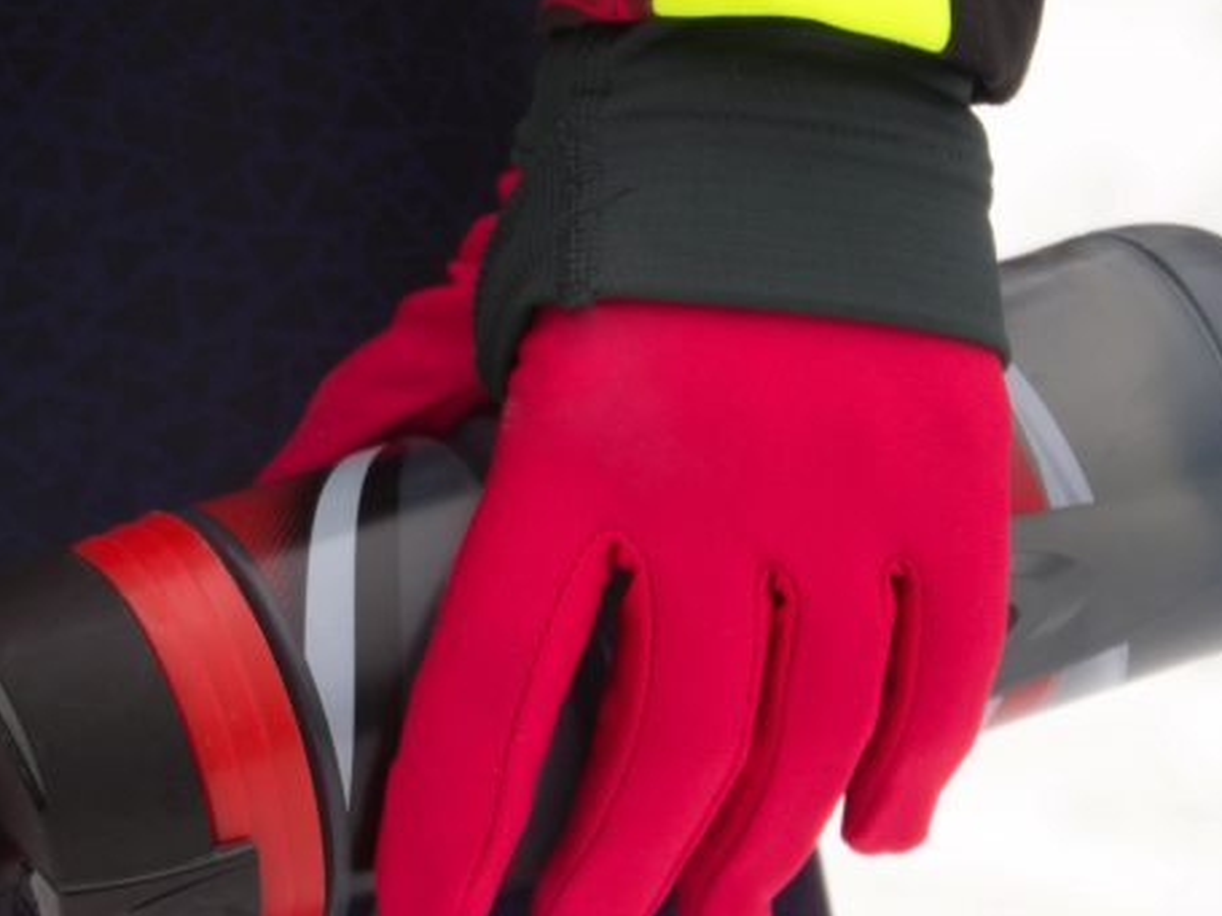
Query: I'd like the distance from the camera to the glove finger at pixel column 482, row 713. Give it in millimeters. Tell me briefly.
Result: Depth: 583 mm.
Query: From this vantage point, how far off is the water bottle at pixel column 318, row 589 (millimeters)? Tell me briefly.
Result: Around 594 mm.
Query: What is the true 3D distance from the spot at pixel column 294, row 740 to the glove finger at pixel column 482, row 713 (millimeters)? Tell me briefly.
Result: They're about 30 mm apart.
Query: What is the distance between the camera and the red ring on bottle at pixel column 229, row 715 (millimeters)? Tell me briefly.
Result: Somewhere near 583 mm.
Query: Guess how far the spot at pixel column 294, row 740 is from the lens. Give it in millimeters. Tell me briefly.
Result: It's 589 mm away.
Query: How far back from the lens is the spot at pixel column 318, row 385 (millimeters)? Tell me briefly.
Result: It's roughly 647 mm from the lens.
